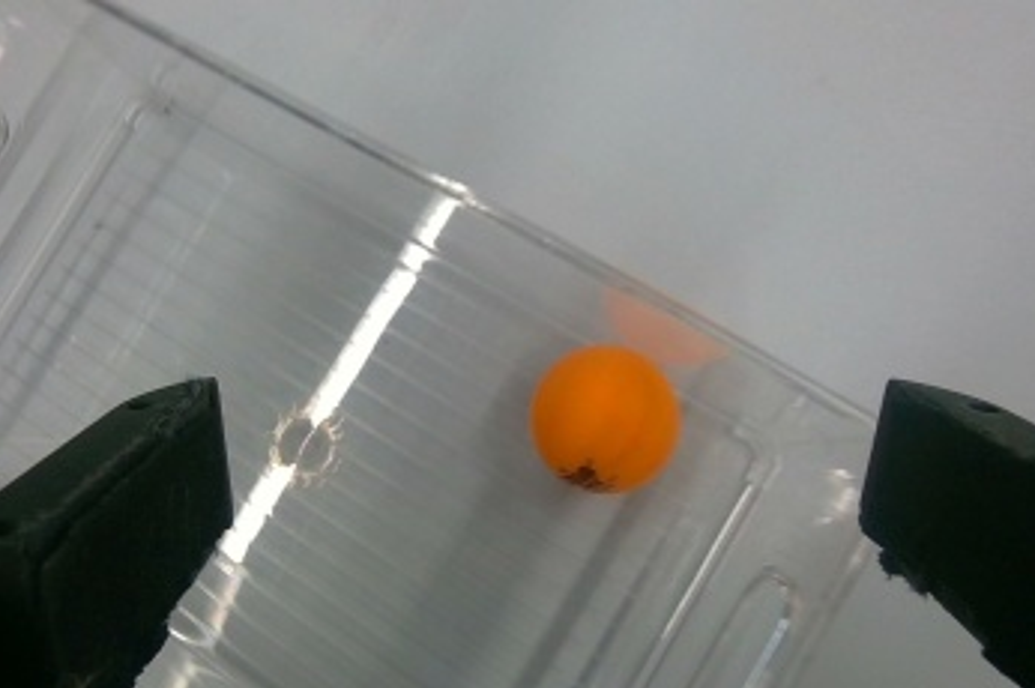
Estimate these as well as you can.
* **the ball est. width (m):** 0.039
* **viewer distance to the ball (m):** 0.164
